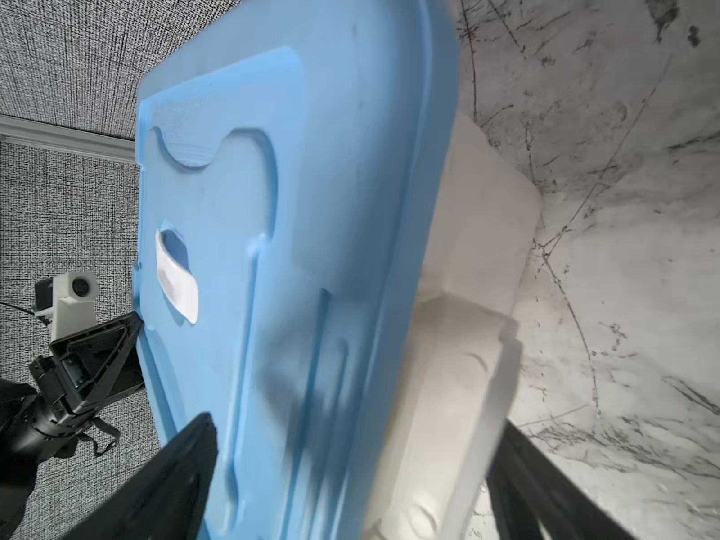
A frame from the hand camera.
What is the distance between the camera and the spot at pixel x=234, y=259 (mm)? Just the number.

115

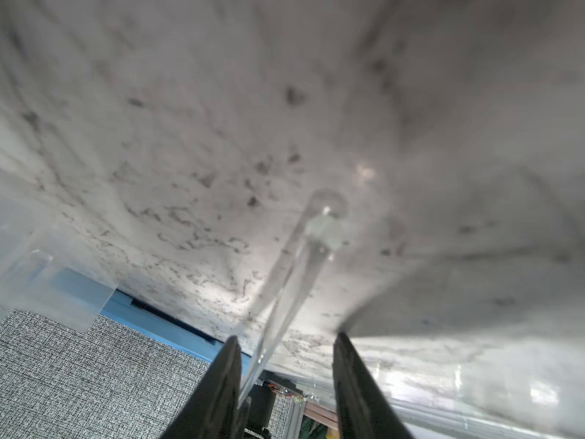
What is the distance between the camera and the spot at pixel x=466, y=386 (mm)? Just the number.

95

